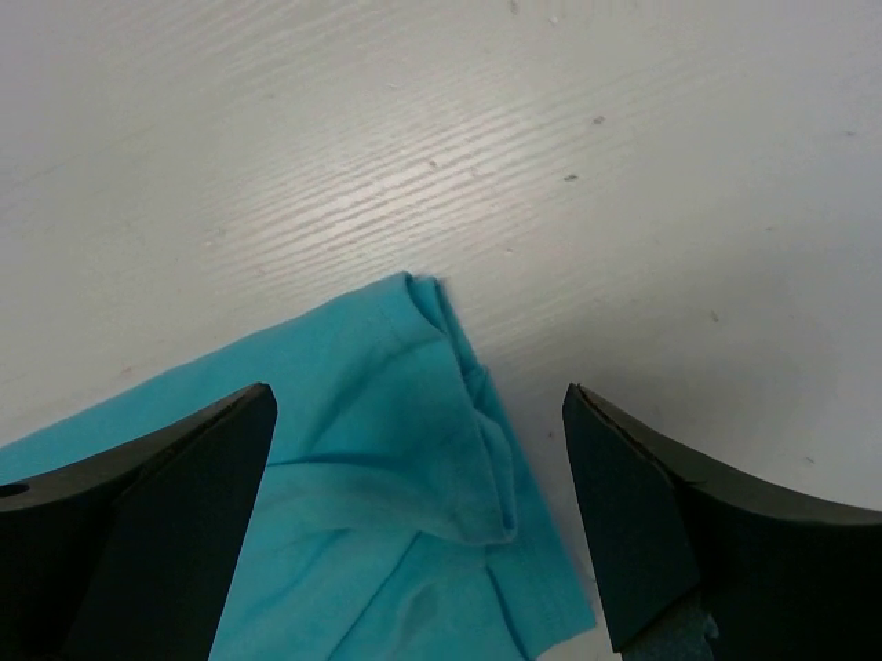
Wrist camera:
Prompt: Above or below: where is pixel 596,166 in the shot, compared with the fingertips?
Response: above

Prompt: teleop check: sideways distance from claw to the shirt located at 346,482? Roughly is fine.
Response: 3 cm to the left

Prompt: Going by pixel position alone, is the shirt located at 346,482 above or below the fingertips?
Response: below

